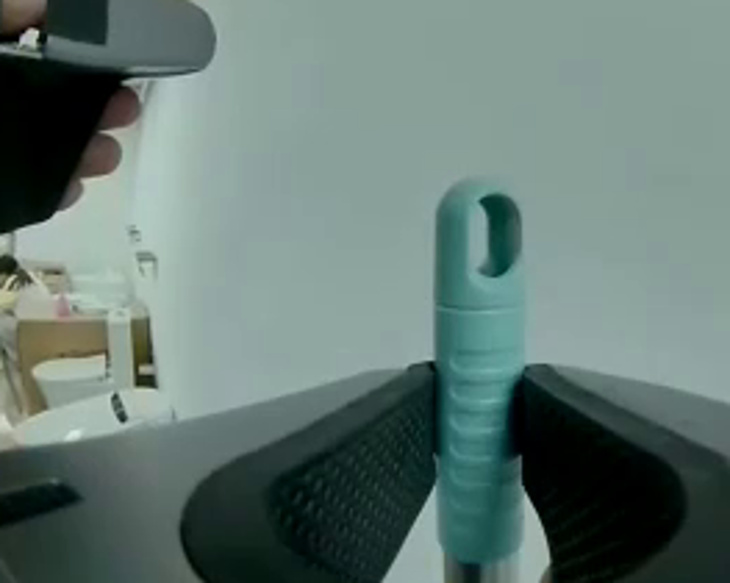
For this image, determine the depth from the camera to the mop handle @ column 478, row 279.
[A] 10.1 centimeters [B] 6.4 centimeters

A

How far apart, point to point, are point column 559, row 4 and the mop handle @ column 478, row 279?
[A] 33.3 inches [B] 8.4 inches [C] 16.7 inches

B

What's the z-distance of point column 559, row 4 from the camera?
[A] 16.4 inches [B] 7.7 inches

B

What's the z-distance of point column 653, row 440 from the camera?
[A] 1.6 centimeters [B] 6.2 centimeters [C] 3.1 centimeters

B

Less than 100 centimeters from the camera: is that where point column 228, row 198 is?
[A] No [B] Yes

B

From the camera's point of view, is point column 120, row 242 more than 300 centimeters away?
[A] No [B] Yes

B

